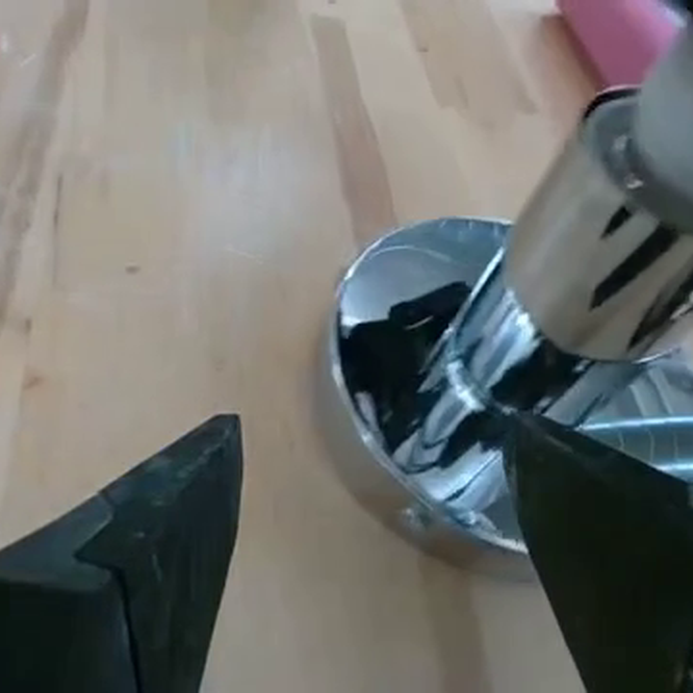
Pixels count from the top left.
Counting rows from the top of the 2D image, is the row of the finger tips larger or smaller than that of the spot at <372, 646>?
Smaller
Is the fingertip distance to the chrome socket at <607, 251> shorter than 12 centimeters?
Yep
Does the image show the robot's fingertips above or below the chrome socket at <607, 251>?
Below
